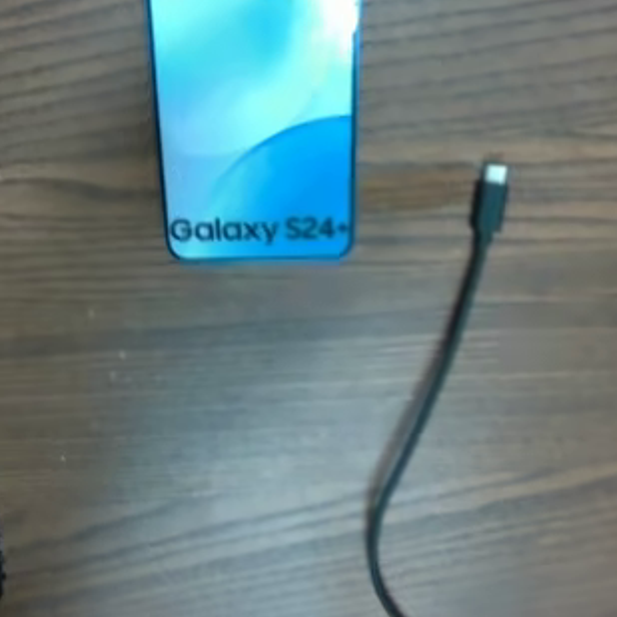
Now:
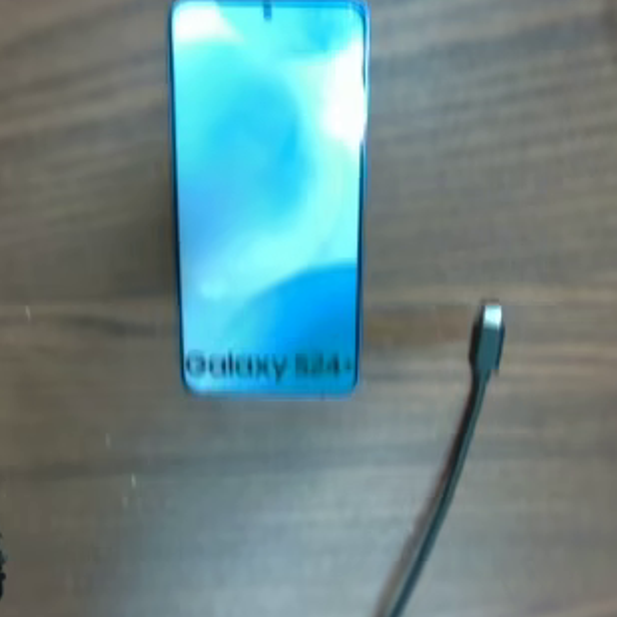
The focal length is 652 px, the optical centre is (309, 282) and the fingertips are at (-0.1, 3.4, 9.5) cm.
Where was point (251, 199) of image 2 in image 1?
[235, 51]
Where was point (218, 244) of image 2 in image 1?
[200, 100]
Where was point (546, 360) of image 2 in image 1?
[551, 220]
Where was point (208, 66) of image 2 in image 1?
out of view
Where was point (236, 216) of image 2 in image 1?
[220, 70]
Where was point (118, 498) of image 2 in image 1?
[106, 372]
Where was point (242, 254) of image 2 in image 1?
[227, 112]
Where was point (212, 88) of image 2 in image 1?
out of view
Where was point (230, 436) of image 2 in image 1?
[220, 304]
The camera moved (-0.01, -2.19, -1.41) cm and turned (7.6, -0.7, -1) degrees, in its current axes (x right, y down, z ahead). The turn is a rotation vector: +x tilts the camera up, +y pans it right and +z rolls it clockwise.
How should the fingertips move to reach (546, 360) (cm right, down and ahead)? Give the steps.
Match in image 1: (551, 220)
Lens distortion: small
With the camera's turn undone = (551, 220) rotated by (-7.6, 0.7, 1) degrees = (560, 311)
Parallax in y = 311 − 360 = -49 px
Pixels from centre = 311 − 282 = 29 px
Depth = (focal length × move down − pixels from centre × move ahead) ÷ parallax = (652 × (-2.19) − 29 × (-1.41)) ÷ (-49) = (-1427.88 − (-40.89)) ÷ (-49) = -1386.99 ÷ (-49) = 28.3 cm
Right of the camera = (x − centre x) × depth ÷ focal length = (546 − 309) × 28.3 ÷ 652 = 10.3 cm
Down from the camera = (y − centre y) × depth ÷ focal length = (360 − 282) × 28.3 ÷ 652 = 3.4 cm
From the fingertips = (right, down, depth) − fingertips = (10.3, 3.4, 28.3) − (-0.1, 3.4, 9.5) = (10.4, 0.0, 18.8) cm
Between the fingers? no
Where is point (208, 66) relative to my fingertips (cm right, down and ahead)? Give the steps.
Match in image 1: out of view, so can't triangulate
Depth ≈ 24.3 cm
Right of the camera = (x − centre x) × depth ÷ focal length = (208 − 309) × 24.3 ÷ 652 = -3.8 cm
Down from the camera = (y − centre y) × depth ÷ focal length = (66 − 282) × 24.3 ÷ 652 = -8.1 cm
From the fingertips = (right, down, depth) − fingertips = (-3.8, -8.1, 24.3) − (-0.1, 3.4, 9.5) = (-3.7, -11.5, 14.8) cm
Between the fingers? no
